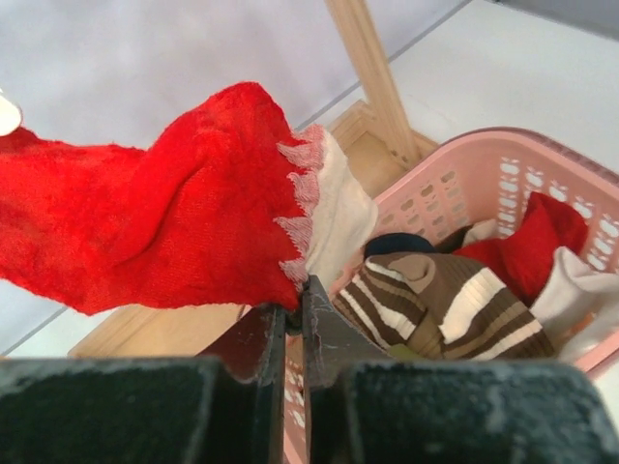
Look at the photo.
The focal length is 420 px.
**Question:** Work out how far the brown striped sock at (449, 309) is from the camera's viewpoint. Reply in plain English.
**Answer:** The z-distance from the camera to the brown striped sock at (449, 309) is 324 millimeters.

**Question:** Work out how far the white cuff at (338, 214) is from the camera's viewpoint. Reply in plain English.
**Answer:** The z-distance from the camera to the white cuff at (338, 214) is 148 millimeters.

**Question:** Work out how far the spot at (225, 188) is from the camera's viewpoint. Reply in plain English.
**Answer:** The z-distance from the camera to the spot at (225, 188) is 116 millimeters.

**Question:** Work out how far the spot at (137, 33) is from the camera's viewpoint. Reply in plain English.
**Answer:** The z-distance from the camera to the spot at (137, 33) is 552 millimeters.

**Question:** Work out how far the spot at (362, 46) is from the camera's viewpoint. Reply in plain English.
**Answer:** The z-distance from the camera to the spot at (362, 46) is 430 millimeters.

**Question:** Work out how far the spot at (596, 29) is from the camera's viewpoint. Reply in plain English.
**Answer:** The z-distance from the camera to the spot at (596, 29) is 594 millimeters.

